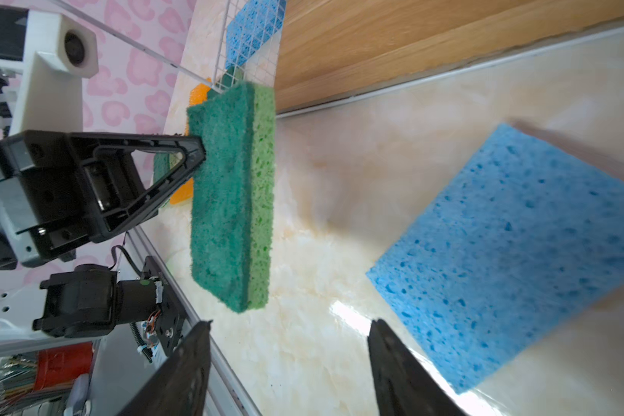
1. Is the green sponge at pixel 233,204's center x pixel coordinate greater than the blue sponge at pixel 518,251's?
A: no
B: yes
A: no
2. If a grasp were aimed at the exact centre of this view, on which side of the blue sponge at pixel 518,251 would the gripper close, right or left?
A: right
B: left
B: left
